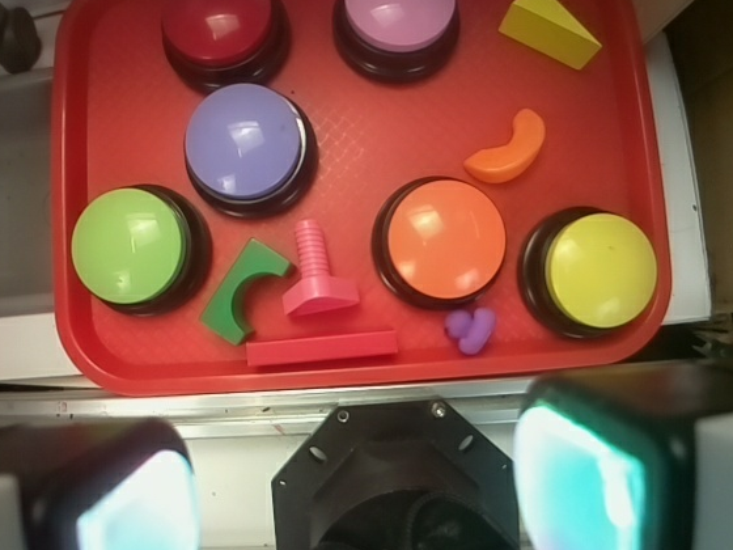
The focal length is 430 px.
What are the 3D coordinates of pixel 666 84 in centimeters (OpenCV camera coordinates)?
(23.0, -14.7, 31.8)

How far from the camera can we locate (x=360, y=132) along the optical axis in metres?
0.30

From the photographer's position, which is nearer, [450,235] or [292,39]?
[450,235]

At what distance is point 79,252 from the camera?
26.1 centimetres

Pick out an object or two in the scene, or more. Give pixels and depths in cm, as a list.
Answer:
- orange button [445,238]: 26.1 cm

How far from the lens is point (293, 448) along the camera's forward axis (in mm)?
281

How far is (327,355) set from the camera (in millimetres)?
271

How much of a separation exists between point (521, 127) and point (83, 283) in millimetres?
315

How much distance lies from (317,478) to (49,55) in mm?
359

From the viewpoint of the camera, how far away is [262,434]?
281 mm

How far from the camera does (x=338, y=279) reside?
27.2cm

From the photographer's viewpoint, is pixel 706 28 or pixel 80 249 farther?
pixel 706 28

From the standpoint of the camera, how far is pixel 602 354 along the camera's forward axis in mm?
281

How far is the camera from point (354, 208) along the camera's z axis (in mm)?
294

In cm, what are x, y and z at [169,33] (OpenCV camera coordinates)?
(-12.9, -15.8, 27.4)

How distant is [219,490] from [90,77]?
0.996 ft

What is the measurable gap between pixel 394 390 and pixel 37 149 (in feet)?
1.01
